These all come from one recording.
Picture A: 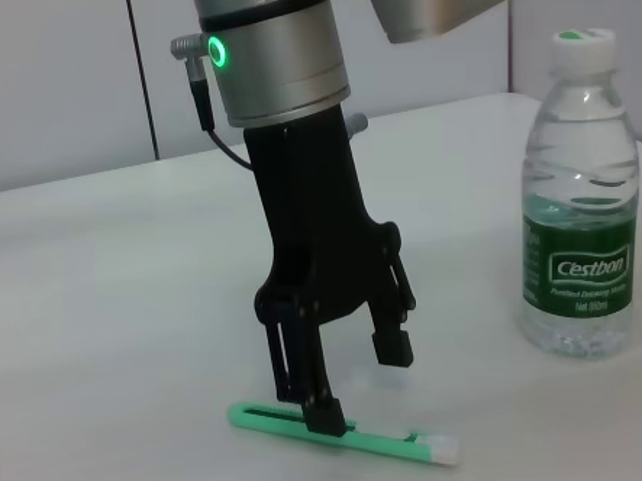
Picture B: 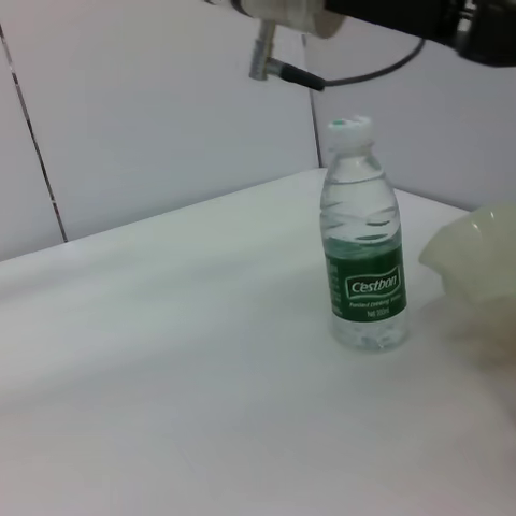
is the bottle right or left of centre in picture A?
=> Right.
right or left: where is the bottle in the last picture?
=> Right.
